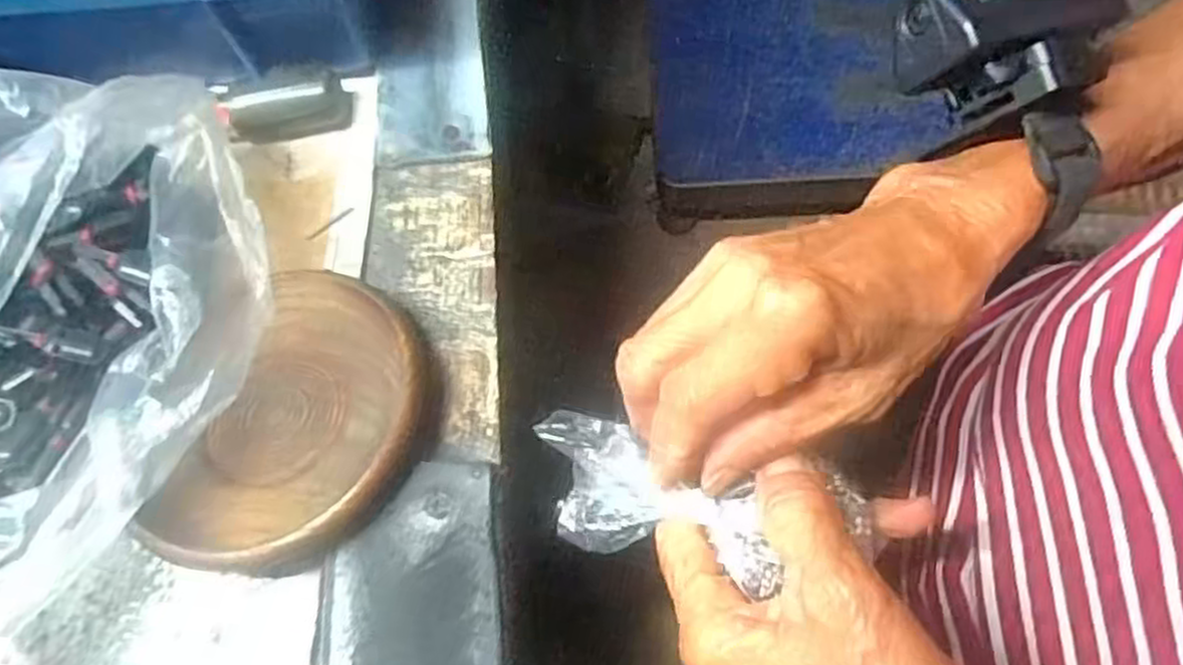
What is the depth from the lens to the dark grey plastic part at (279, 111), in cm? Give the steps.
Edges: (226, 123), (354, 102)
Actual span across the line of sight ≈ 5.9 cm
Span in the image = √((354 - 226)² + (123 - 102)²) = 130 px
Focal length ≈ 780 px
Depth = focal length · actual span / span in the image = 780 · 5.9 / 130 = 35.4 cm
